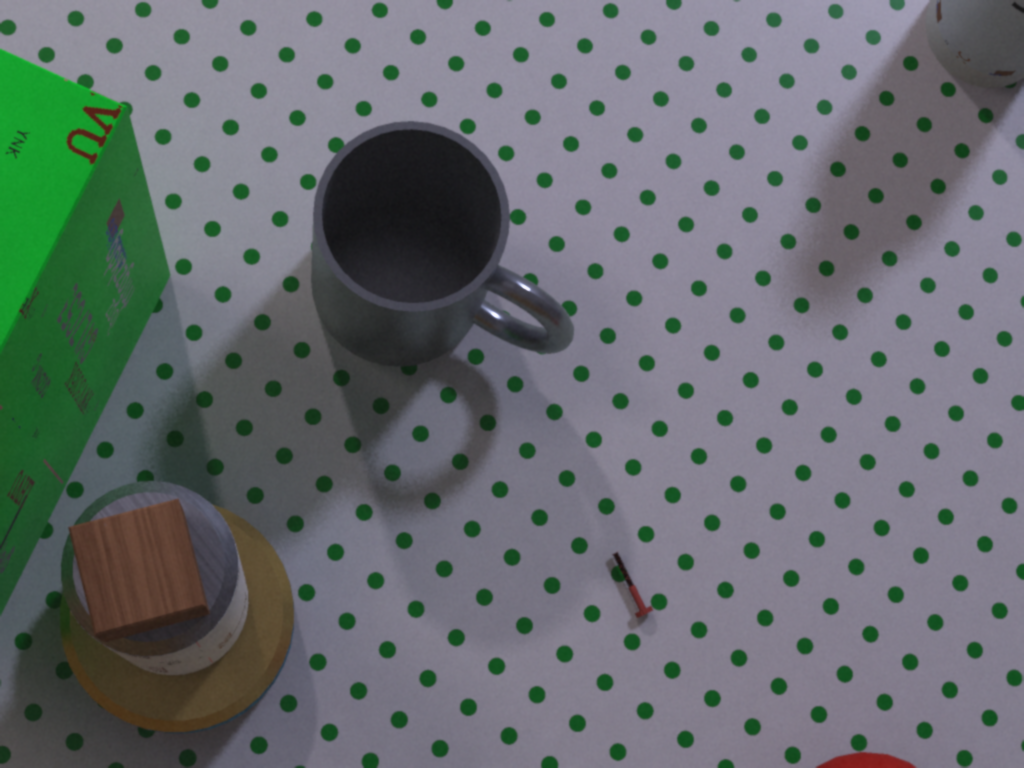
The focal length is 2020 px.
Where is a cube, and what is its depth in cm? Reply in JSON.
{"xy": [138, 570], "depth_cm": 57.4}
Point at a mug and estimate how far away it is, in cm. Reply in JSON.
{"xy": [419, 247], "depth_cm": 80.3}
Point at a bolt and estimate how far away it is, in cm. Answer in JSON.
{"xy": [632, 588], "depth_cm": 78.5}
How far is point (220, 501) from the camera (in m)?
0.780
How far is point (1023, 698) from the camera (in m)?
0.799
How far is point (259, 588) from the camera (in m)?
0.741
